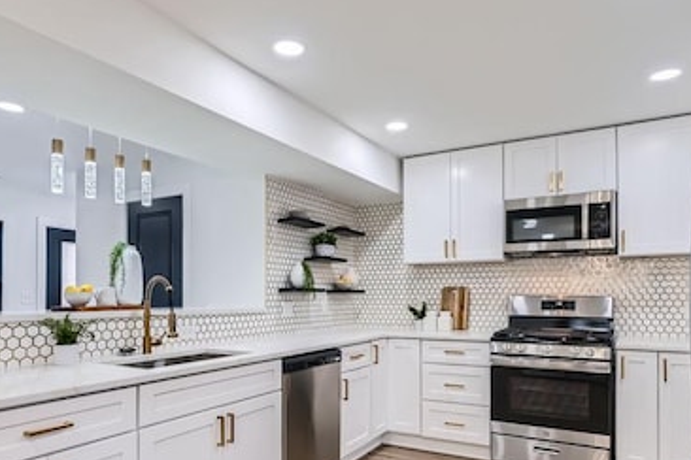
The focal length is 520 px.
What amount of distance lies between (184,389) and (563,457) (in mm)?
2546

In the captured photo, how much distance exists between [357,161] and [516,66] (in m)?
1.42

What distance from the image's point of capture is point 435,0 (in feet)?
7.52

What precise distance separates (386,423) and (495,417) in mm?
896

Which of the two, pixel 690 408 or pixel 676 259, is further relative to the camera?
pixel 676 259

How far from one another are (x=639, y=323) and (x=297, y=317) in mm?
2603

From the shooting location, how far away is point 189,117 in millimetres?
2726

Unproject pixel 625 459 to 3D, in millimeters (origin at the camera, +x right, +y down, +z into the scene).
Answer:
(1815, 1484, 3180)

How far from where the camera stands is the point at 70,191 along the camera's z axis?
592 cm

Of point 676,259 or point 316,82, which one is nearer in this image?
point 316,82

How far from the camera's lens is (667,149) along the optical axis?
3.60 m

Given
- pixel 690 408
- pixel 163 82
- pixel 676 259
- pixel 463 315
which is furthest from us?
pixel 463 315

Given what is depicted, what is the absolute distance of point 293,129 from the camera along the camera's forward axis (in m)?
3.26

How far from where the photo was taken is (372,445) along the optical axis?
3.90 meters

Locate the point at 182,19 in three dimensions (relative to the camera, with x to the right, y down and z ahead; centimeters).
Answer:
(-71, -90, 244)

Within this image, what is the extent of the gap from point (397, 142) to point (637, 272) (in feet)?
6.72

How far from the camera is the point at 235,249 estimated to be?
13.5 ft

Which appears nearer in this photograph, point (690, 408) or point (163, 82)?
point (163, 82)

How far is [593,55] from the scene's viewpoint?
109 inches

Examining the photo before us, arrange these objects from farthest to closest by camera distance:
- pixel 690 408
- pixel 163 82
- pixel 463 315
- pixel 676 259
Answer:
pixel 463 315 → pixel 676 259 → pixel 690 408 → pixel 163 82

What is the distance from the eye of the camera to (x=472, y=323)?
446 cm

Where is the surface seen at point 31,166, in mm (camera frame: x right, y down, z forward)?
(-3031, -579, 5216)

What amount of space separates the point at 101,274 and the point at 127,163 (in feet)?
4.03
